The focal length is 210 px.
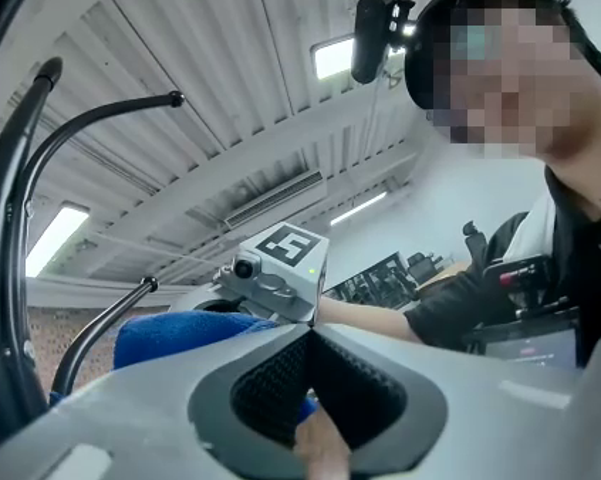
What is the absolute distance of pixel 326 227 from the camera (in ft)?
15.628

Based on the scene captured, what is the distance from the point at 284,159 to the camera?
8.217ft

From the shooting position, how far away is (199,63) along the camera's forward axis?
1.073 m

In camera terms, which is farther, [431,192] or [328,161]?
[431,192]

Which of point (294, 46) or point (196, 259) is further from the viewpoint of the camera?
point (196, 259)

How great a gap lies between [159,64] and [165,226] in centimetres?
204.5

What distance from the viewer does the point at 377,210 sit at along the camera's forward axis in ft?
15.300

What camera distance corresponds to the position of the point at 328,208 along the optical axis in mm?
4446

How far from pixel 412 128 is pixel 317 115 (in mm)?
2262

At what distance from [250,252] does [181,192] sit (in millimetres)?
2135

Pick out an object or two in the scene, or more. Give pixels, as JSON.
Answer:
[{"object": "cloth", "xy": [176, 338]}]

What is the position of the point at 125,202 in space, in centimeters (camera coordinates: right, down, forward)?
(-181.6, -35.3, 185.5)

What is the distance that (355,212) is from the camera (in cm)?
388.8

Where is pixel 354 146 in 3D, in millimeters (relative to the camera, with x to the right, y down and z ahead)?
(813, -1391, 2970)

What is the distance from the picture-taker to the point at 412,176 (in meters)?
3.915

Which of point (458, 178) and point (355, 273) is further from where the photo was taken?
point (355, 273)

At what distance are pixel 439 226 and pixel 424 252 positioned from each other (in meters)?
0.705

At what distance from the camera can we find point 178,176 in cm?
195.5
